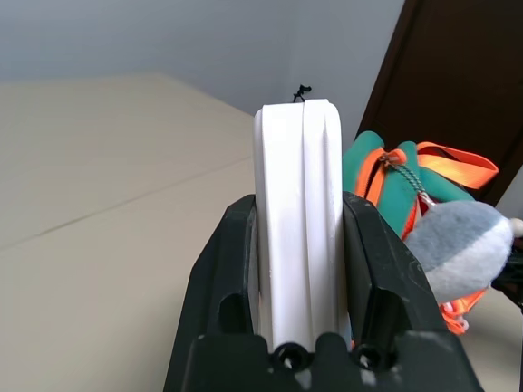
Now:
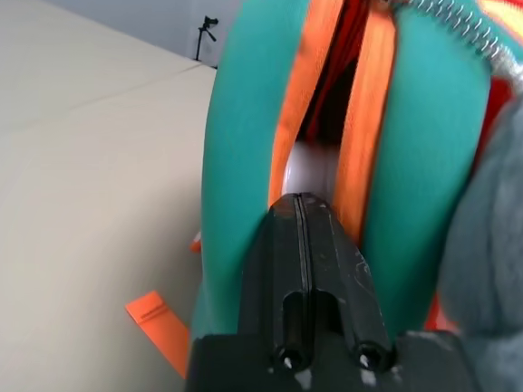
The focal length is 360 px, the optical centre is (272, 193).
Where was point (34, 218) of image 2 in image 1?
[202, 235]
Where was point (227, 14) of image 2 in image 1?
[320, 83]
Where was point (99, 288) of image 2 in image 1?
hidden
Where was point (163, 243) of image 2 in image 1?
hidden
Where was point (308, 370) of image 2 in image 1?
on the gripper
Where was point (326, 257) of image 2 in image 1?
on the gripper
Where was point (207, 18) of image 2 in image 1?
[301, 86]
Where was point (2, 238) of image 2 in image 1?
[188, 243]
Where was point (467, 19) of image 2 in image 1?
[415, 170]
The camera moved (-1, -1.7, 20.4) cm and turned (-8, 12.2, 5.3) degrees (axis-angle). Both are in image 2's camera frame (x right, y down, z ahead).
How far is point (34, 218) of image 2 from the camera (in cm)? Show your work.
Match in image 1: (202, 235)
Lens distortion: small
Corrected for the turn = (202, 235) rotated by (8, -12.2, -5.3) degrees = (121, 196)
Parallax in x = 121 − 34 = 87 px
Pixels from centre = 121 − 272 = -151 px
Depth = (focal length × move right − pixels from centre × move ahead) ÷ parallax = (360 × (-1) − (-151) × 20.4) ÷ 87 = (-360 − (-3080.4)) ÷ 87 = 2720.4 ÷ 87 = 31.3 cm
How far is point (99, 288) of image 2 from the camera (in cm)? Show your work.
Match in image 1: hidden, so can't triangulate
Depth ≈ 27.2 cm
